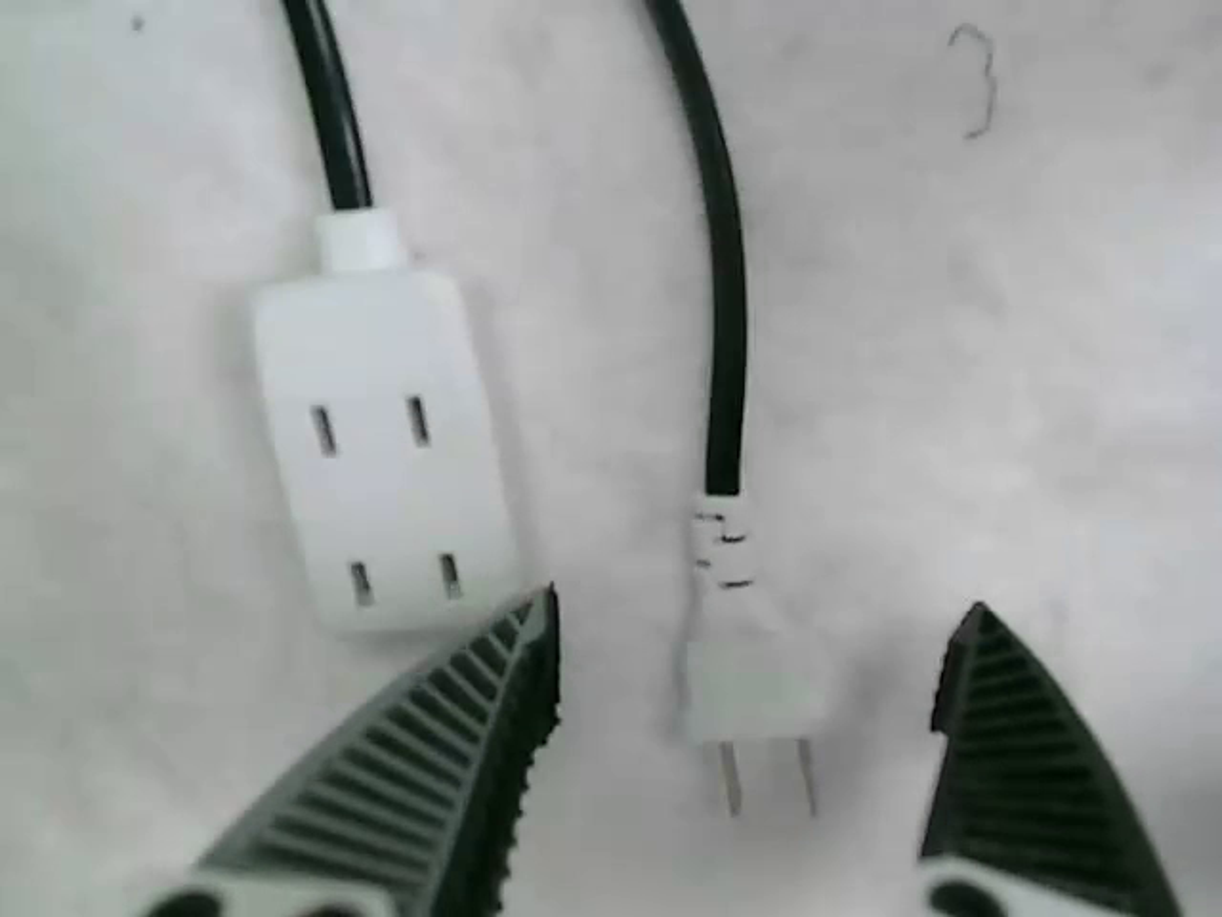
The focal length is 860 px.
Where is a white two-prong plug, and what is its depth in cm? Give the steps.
Location: (745, 673)
Edges: (686, 655), (799, 655)
Span in the image = 799 − 686 = 113 px
Physical span ≈ 2.0 cm
Depth = focal length × physical span / span in the image = 860 × 2.0 / 113 = 15.2 cm
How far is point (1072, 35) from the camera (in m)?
0.121
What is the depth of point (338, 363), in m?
0.131
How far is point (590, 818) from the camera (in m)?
0.161
